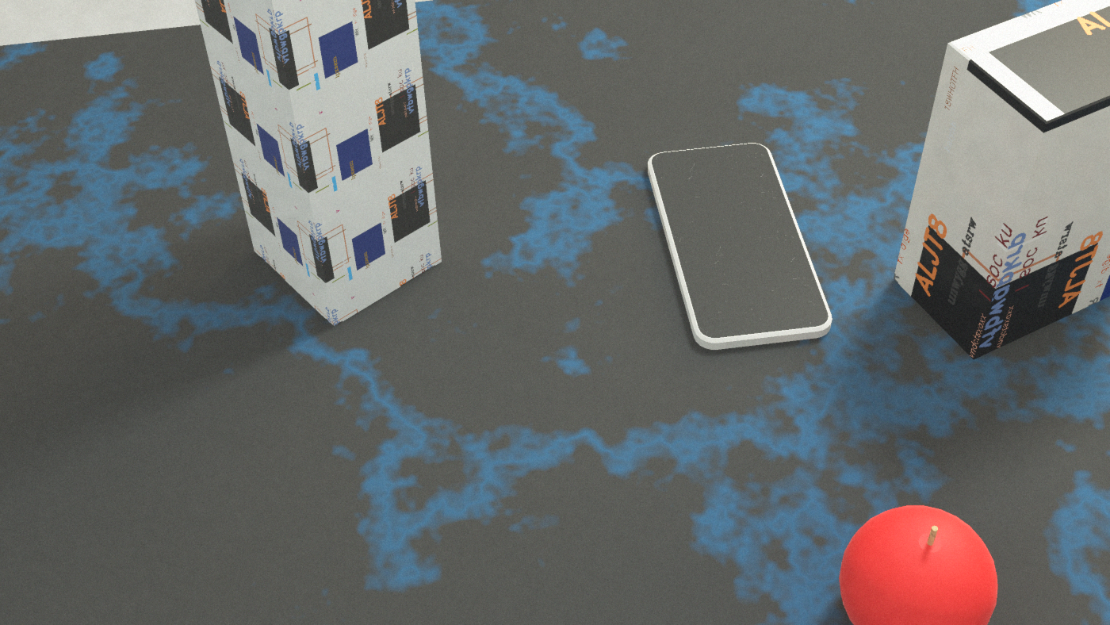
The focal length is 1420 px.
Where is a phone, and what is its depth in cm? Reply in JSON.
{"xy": [736, 247], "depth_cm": 74.6}
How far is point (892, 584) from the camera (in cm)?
55.7
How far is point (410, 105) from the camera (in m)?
0.668
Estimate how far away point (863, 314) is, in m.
0.724
